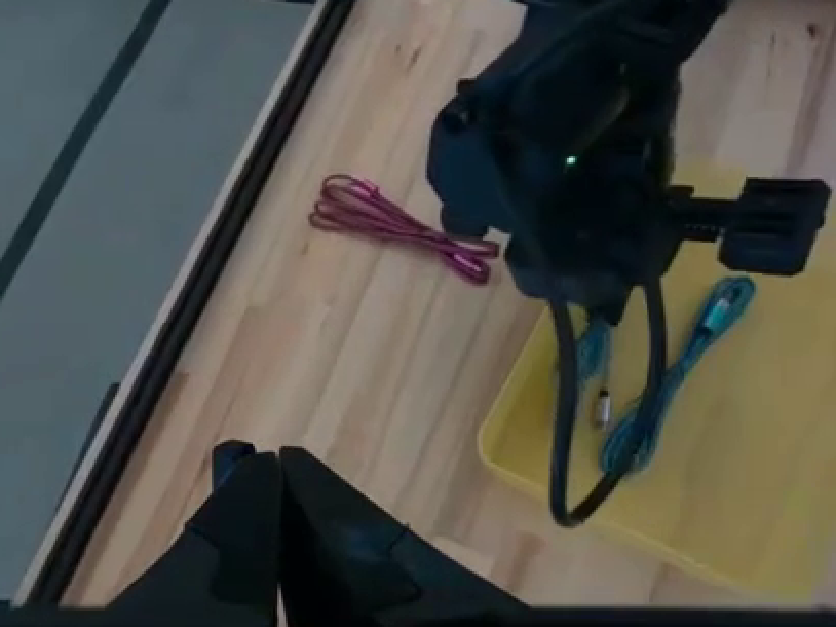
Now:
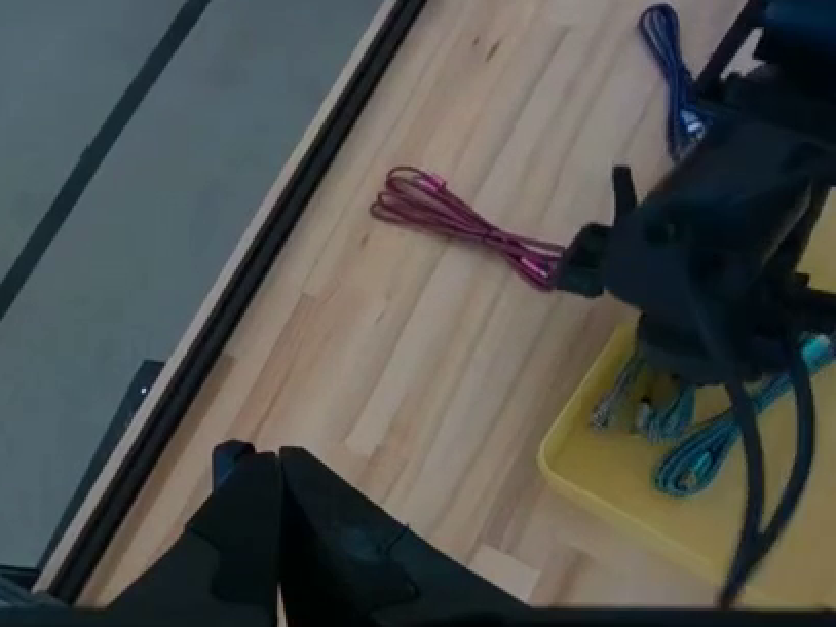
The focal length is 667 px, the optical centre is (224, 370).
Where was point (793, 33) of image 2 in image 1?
moved
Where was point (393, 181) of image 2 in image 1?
[328, 190]
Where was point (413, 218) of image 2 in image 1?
[350, 224]
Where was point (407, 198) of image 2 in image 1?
[343, 205]
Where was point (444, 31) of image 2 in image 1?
[367, 43]
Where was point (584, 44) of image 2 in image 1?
[499, 46]
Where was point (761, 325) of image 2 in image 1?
moved
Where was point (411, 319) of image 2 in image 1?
[354, 322]
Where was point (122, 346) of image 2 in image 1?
[93, 372]
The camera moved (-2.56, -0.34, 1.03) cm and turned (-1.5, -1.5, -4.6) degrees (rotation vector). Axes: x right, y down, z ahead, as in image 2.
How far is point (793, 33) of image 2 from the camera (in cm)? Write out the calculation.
Match in image 1: it moved, so can't triangulate
Depth ≈ 28.0 cm
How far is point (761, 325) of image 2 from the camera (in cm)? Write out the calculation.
Match in image 1: it moved, so can't triangulate
Depth ≈ 35.0 cm
